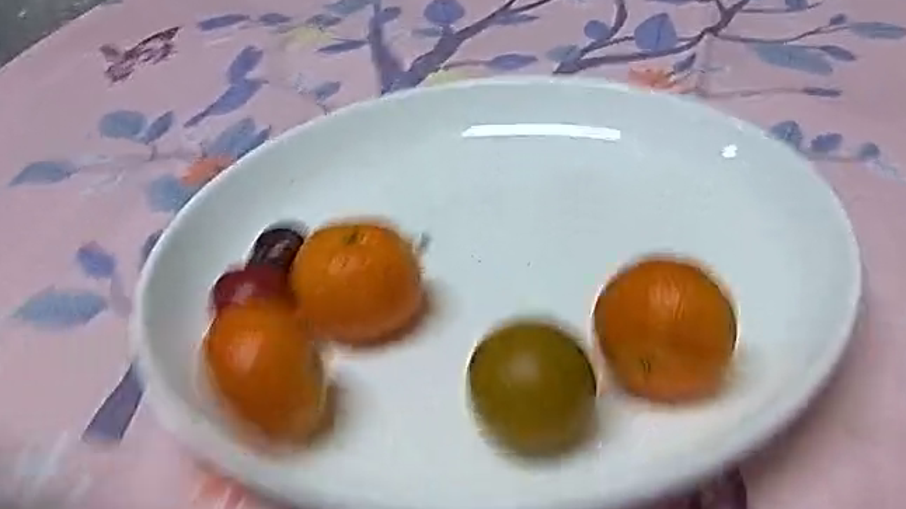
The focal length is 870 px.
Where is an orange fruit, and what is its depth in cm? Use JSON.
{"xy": [665, 321], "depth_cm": 23.5}
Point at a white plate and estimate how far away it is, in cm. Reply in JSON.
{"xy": [532, 189], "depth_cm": 35.7}
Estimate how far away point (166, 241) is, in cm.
32.1
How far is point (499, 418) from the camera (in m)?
0.24
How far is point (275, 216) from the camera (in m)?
0.36
